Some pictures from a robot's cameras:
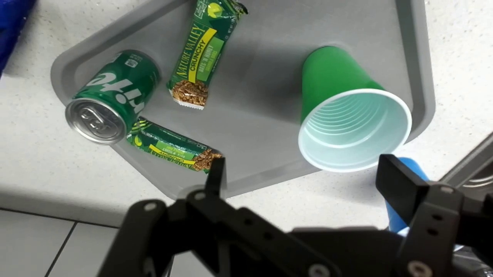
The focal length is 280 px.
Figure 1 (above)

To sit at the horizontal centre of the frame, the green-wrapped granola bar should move right.
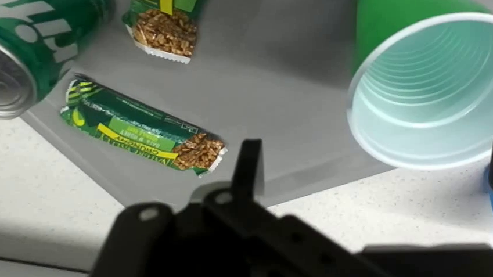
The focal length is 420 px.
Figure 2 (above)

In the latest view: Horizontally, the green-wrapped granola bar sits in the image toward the left.
